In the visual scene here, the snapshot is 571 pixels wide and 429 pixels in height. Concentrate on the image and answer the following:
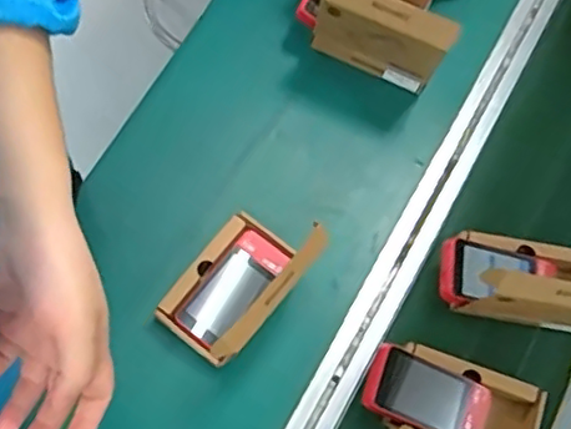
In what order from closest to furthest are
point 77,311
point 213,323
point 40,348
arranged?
point 77,311 < point 40,348 < point 213,323

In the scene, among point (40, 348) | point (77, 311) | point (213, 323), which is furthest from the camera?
point (213, 323)

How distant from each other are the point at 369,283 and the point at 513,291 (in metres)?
0.14

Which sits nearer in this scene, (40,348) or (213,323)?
(40,348)

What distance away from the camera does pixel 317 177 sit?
2.515 ft

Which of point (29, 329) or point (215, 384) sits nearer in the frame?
point (29, 329)

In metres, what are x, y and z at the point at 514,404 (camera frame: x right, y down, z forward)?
(0.219, 0.185, 0.704)

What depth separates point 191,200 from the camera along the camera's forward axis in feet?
2.53

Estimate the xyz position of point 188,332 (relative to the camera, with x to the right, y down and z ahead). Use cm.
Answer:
(-9.1, 11.2, 65.8)

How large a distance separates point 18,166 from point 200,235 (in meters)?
0.34

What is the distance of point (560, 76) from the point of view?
2.865ft

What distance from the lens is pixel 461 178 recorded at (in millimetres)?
802

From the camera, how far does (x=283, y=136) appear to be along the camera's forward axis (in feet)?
2.59

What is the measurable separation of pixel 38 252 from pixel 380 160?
46.4cm

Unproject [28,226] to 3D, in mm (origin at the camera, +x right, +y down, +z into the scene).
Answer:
(-146, 7, 391)

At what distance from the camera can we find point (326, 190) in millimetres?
761

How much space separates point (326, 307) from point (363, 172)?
152 millimetres

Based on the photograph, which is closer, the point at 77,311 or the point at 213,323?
the point at 77,311

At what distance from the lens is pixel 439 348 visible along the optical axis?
70.1 cm

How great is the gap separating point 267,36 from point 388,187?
0.786ft

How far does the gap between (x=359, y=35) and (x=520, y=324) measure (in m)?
0.34

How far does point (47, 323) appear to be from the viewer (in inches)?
15.13

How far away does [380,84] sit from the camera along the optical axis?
2.714 ft
